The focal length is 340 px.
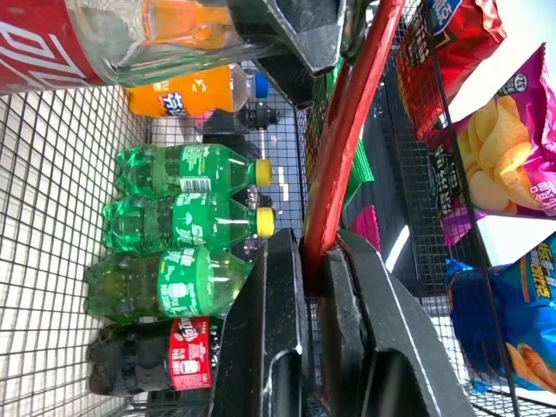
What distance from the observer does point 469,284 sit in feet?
1.069

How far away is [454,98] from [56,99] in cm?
41.7

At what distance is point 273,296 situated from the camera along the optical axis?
6.7 centimetres

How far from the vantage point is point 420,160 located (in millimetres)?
422

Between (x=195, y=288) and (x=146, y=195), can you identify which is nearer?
(x=195, y=288)

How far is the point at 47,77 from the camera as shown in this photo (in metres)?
0.115

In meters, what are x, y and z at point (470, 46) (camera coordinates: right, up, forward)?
(0.195, 0.159, 0.332)

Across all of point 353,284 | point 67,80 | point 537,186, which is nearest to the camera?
point 353,284

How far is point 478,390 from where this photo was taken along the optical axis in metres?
0.329

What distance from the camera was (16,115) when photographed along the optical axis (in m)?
0.207

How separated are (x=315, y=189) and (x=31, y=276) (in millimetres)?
221

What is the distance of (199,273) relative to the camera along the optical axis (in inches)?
10.99

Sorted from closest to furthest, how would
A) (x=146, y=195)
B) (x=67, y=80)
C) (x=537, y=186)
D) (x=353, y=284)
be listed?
(x=353, y=284) → (x=67, y=80) → (x=537, y=186) → (x=146, y=195)

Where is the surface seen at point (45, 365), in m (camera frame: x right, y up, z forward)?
(-0.153, -0.107, 0.227)

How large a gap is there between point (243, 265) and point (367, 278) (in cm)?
23.8

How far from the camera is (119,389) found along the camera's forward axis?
27.9 cm

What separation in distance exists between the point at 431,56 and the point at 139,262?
368 millimetres

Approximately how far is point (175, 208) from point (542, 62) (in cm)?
32.2

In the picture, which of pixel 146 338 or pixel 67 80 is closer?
pixel 67 80

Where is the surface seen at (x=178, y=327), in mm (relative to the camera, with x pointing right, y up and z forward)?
(-81, -104, 294)

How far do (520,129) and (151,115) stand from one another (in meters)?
0.366

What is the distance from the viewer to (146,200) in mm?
335

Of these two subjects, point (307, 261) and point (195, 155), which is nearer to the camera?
point (307, 261)
